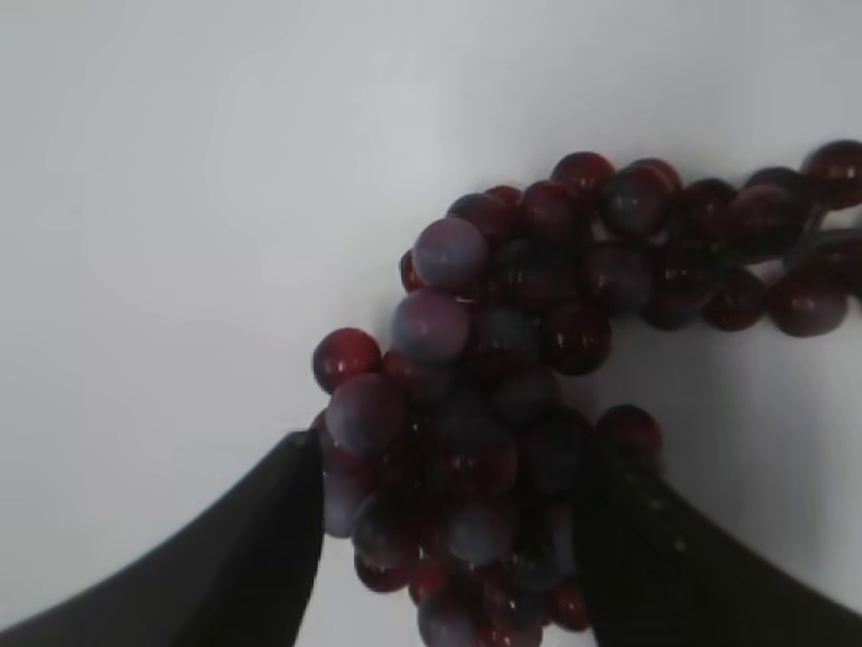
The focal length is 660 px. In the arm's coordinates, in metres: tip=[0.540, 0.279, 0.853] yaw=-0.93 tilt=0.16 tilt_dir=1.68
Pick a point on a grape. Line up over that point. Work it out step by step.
Grape: at (512, 406)
Spot straight below the gripper: (466, 398)
Error right in the picture ≈ 0.011 m
Error up in the picture ≈ 0.001 m
Picture right, in the arm's axes = (cos(yaw), sin(yaw)) = (cos(-0.93), sin(-0.93)) = (0.598, -0.802)
Picture up, in the arm's axes = (-sin(yaw), cos(yaw)) = (0.802, 0.598)
Move = error right × picture right + error up × picture up = 0.011 × (0.598, -0.802) + 0.001 × (0.802, 0.598) = (0.007, -0.008) m
New position = tip + move = (0.540, 0.279) + (0.007, -0.008) = (0.547, 0.271) m
Length of the move = √(0.007² + (-0.008)²) = 0.011 m
Already lined up (within 0.02 m)? 0.011 < 0.02, so yes
